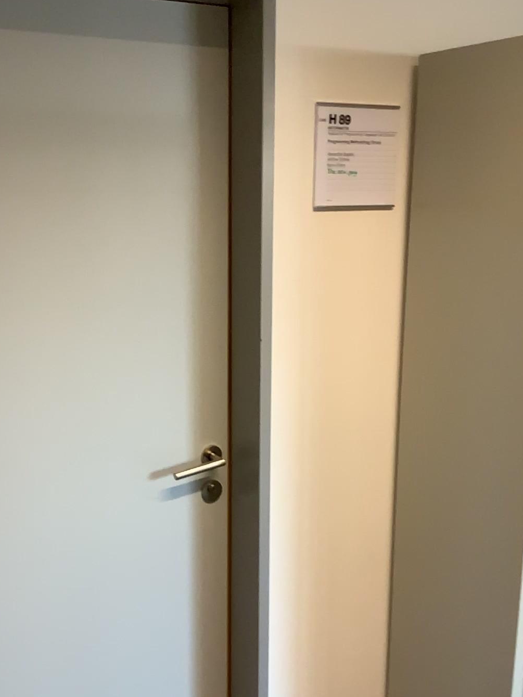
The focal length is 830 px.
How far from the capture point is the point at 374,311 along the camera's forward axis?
6.25ft

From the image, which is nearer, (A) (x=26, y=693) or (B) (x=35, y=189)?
(B) (x=35, y=189)

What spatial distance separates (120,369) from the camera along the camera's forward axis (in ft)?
5.79

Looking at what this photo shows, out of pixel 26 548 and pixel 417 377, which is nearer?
pixel 26 548

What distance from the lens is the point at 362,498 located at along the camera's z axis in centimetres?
199

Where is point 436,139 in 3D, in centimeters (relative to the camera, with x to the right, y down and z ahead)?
(37, -44, 178)

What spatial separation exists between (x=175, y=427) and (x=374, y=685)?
0.88 meters

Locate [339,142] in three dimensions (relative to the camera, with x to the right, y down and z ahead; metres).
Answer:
(0.17, -0.44, 1.78)

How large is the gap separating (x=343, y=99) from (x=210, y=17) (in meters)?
0.32

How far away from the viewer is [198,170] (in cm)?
178

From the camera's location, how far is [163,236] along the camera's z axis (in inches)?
69.7

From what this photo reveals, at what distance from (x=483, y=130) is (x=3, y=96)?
3.04 ft

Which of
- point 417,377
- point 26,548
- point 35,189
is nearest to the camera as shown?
point 35,189

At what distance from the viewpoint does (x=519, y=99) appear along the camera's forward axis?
5.15ft

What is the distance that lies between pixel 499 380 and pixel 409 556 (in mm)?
529

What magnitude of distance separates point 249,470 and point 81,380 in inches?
16.7

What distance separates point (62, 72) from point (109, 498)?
2.91 ft

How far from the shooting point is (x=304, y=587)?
1.95m

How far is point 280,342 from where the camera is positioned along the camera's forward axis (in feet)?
5.94

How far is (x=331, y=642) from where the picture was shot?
2026 mm

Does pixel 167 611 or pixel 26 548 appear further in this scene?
pixel 167 611

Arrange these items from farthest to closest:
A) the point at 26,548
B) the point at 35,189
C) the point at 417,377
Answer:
the point at 417,377 > the point at 26,548 > the point at 35,189

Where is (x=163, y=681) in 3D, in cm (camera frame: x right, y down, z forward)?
(-23, 80, 197)
